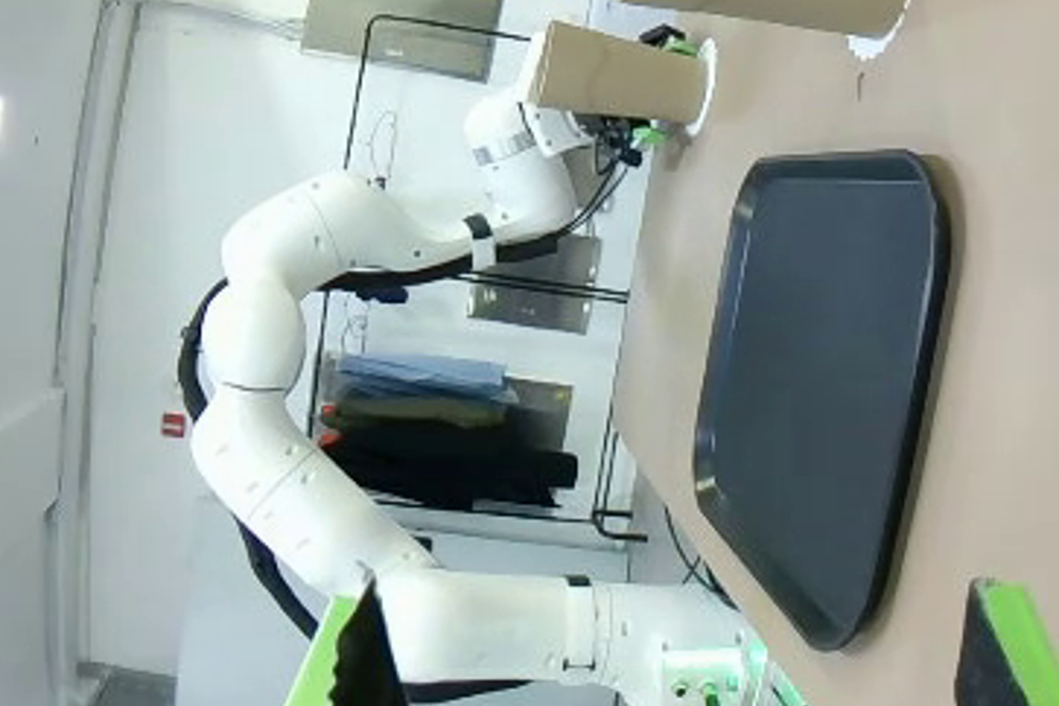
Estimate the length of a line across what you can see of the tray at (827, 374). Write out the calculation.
Real size ≈ 26.4 cm
Edges: (782, 612), (860, 152)
Size in the image = √((860 - 782)² + (612 - 152)²) = 467 px
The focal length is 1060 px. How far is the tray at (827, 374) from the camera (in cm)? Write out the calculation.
Depth = focal length · real size / size in the image = 1060 · 26.4 / 467 = 59.9 cm
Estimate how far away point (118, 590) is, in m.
4.204
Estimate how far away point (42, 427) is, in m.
3.711
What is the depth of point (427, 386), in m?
4.112
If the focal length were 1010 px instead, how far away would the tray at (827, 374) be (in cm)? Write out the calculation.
Depth = focal length · real size / size in the image = 1010 · 26.4 / 467 = 57.1 cm
